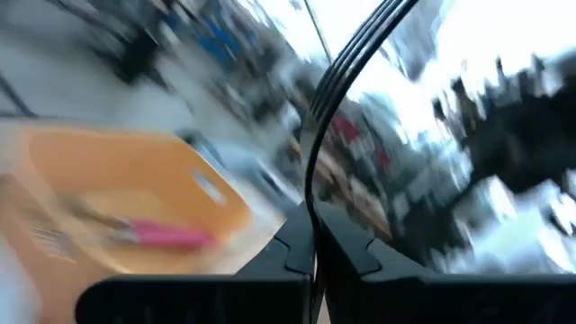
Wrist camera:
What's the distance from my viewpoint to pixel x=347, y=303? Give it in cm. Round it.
7
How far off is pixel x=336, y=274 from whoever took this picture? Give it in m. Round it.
0.08
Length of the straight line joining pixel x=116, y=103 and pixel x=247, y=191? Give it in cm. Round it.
251
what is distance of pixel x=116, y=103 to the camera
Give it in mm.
2549
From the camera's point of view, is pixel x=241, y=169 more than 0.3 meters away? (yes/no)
Yes
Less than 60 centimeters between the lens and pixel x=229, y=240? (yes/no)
Yes
